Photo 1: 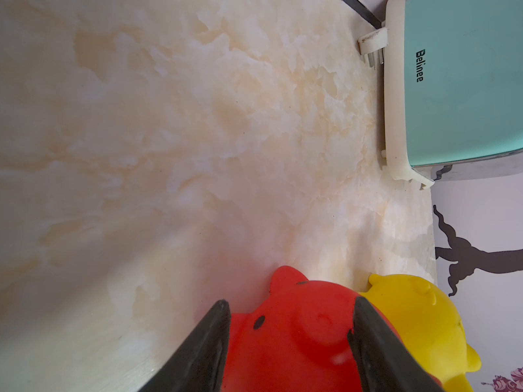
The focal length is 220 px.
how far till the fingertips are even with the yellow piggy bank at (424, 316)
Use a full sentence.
The forward distance from the fingertips along the tool axis to the yellow piggy bank at (424, 316) is 78 millimetres.
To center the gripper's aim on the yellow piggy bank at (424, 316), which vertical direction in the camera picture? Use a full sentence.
As shown by the wrist cam, the gripper reaches the yellow piggy bank at (424, 316) in aim by moving down.
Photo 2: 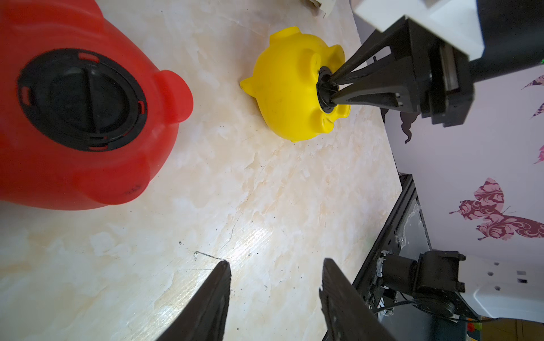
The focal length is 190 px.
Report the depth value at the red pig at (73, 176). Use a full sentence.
The distance from the camera to the red pig at (73, 176) is 84 millimetres.
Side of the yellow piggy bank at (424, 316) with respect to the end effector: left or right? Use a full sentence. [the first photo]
To grasp the yellow piggy bank at (424, 316), the jaws have to slide right.
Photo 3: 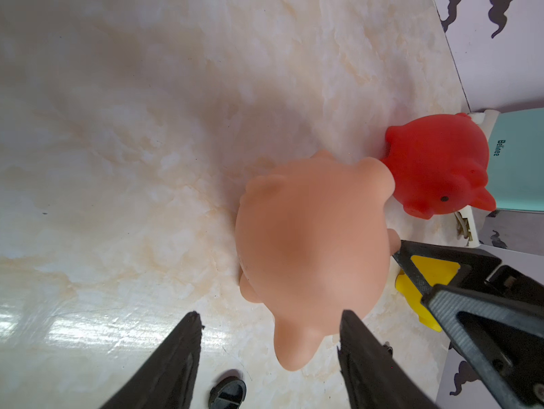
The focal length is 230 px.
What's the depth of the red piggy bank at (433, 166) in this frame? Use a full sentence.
The distance between the lens and the red piggy bank at (433, 166) is 249 millimetres.
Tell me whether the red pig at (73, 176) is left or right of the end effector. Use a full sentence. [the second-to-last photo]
The red pig at (73, 176) is positioned to the gripper's left.
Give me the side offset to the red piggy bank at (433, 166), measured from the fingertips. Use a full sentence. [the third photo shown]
The side offset from the fingertips to the red piggy bank at (433, 166) works out to 180 millimetres right.
